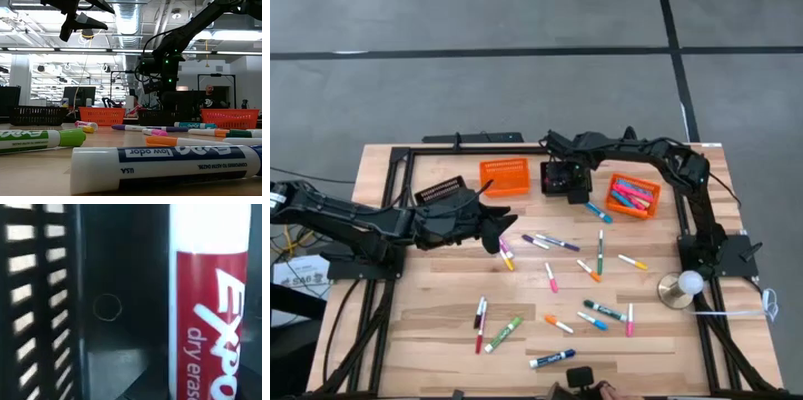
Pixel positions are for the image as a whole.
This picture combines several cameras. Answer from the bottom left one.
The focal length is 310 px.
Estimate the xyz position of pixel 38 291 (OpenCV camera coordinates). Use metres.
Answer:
(-0.024, -0.003, 0.085)

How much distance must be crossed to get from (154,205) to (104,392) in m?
0.075

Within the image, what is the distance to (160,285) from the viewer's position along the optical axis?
4.70 inches

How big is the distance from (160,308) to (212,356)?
5.5 cm

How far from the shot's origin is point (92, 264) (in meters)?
0.116

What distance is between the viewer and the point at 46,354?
0.092 m

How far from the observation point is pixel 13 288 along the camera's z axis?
73 mm

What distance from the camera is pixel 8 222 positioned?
6.9 centimetres

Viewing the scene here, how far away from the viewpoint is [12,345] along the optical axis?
2.87 inches

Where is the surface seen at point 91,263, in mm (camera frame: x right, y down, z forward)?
(-14, -14, 115)

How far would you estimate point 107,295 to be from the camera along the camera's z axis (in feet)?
0.389

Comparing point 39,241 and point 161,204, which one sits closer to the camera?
point 39,241

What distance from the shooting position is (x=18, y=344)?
0.247 feet

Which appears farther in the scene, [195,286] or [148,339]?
[148,339]

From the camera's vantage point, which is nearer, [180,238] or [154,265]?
[180,238]

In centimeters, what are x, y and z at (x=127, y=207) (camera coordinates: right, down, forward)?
(-0.1, -3.3, 11.2)

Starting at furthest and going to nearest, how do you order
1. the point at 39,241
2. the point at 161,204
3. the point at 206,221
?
1. the point at 161,204
2. the point at 39,241
3. the point at 206,221

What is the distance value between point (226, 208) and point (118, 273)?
0.063m

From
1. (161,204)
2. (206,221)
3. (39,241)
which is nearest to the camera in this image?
(206,221)

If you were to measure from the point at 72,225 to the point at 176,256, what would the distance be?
5.5 cm

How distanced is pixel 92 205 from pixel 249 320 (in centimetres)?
7.5

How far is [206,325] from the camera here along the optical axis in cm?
6.6
